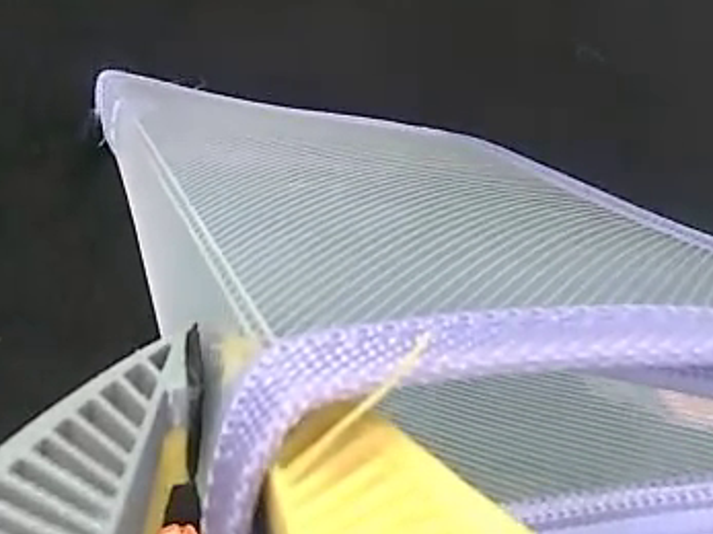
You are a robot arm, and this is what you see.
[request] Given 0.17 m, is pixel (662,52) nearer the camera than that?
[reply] no
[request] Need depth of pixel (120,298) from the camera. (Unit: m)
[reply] around 0.276 m
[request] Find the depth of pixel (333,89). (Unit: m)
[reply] around 0.301 m
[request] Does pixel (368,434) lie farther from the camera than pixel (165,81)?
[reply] no
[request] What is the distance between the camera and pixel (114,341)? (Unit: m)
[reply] around 0.275 m
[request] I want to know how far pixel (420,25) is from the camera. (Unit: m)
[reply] around 0.312 m
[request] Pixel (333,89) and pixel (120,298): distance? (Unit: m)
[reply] around 0.096 m
